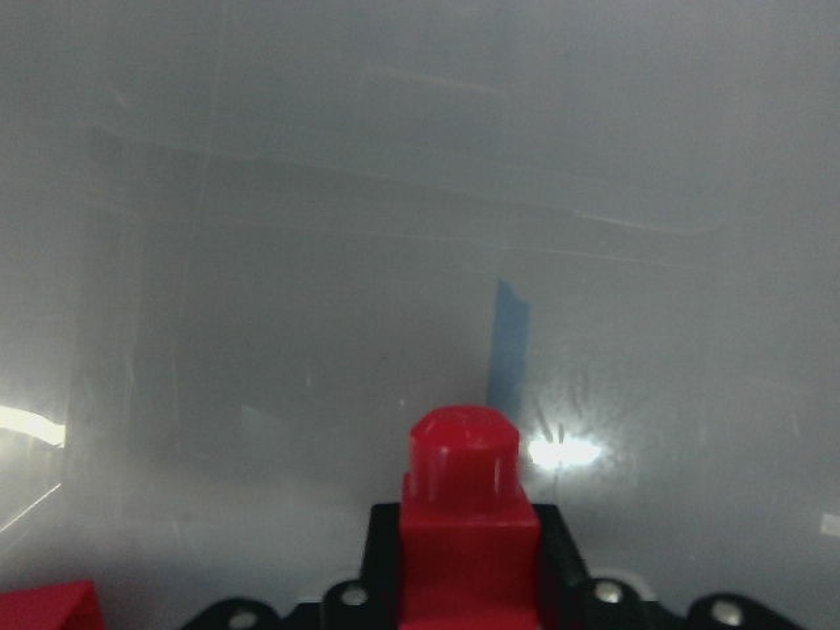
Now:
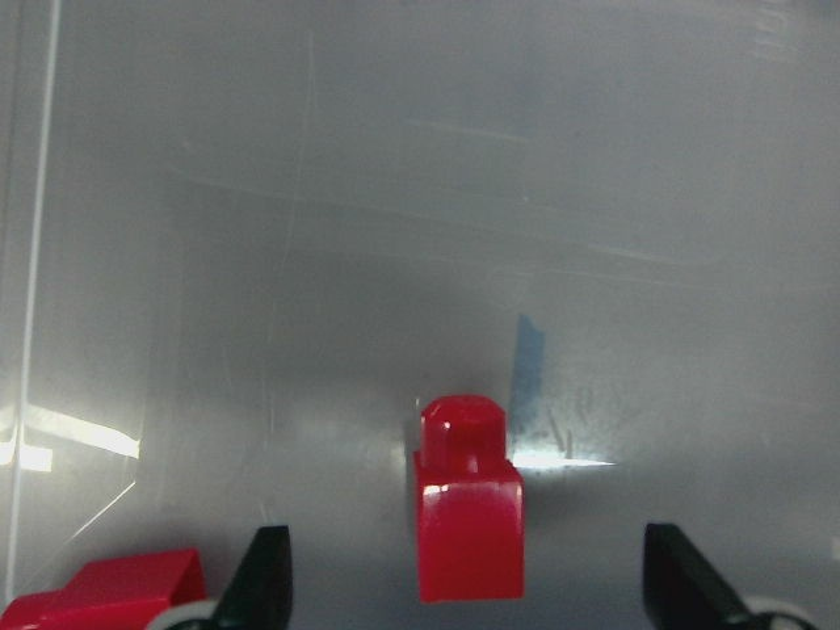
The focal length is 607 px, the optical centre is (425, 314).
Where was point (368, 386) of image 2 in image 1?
[309, 373]
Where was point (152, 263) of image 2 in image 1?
[27, 217]
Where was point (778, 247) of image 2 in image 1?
[811, 197]
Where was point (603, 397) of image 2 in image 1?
[601, 382]
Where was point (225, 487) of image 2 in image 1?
[129, 503]
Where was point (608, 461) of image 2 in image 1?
[608, 461]
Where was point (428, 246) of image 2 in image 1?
[383, 195]
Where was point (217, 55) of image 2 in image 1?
out of view
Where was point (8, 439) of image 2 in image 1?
out of view
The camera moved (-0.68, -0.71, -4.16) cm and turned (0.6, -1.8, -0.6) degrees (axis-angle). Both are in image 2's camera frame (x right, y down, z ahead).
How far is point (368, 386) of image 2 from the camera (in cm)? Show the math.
Same point in image 1: (309, 373)
Lens distortion: small
Without the rotation = (309, 373) rotated by (-0.6, 1.8, 0.6) degrees = (328, 378)
Shift in x = 328 - 368 = -40 px
Pixels from centre = 328 - 425 = -97 px
Depth = (focal length · move right - pixels from centre · move ahead) / shift = (607 · (-0.68) - (-97) · (-4.16)) / (-40) = (-412.76 - 403.52) / (-40) = -816.28 / (-40) = 20.4 cm
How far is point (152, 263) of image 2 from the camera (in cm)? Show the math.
Same point in image 1: (27, 217)
Lens distortion: small
Without the rotation = (27, 217) rotated by (-0.6, 1.8, 0.6) degrees = (55, 221)
Shift in x = 55 - 152 = -97 px
Pixels from centre = 55 - 425 = -370 px
Depth = (focal length · move right - pixels from centre · move ahead) / shift = (607 · (-0.68) - (-370) · (-4.16)) / (-97) = (-412.76 - 1539.2) / (-97) = -1951.96 / (-97) = 20.1 cm
